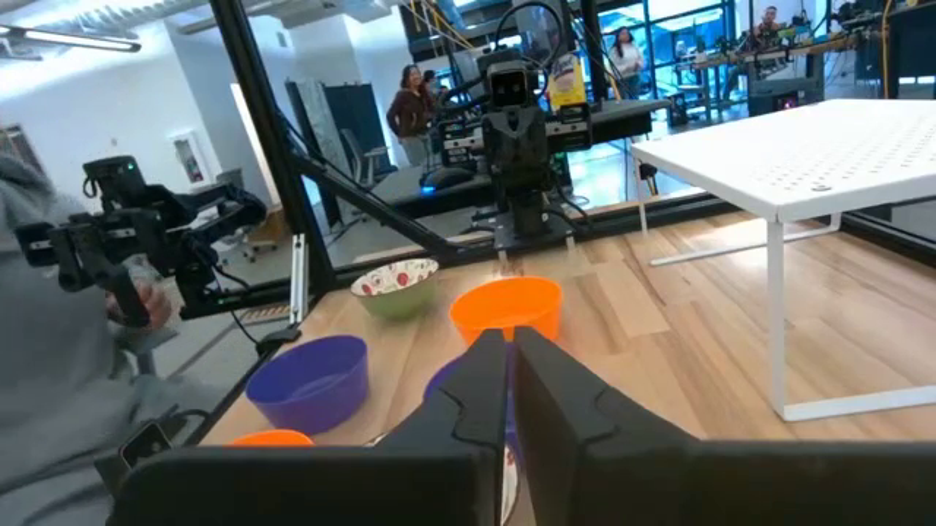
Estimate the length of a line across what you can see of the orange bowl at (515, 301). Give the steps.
Actual size: about 11.9 cm
Edge pixels: (449, 312), (560, 307)
Size in the image = sqrt((560 - 449)^2 + (312 - 307)^2) = 111 px
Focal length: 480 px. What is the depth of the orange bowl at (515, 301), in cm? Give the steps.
Depth = focal length * actual size / size in the image = 480 * 11.9 / 111 = 51.5 cm
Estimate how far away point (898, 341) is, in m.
0.37
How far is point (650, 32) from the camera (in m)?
3.91
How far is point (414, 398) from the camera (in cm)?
45.0
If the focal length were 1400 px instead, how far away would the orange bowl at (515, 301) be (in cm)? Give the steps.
Depth = focal length * actual size / size in the image = 1400 * 11.9 / 111 = 150.1 cm
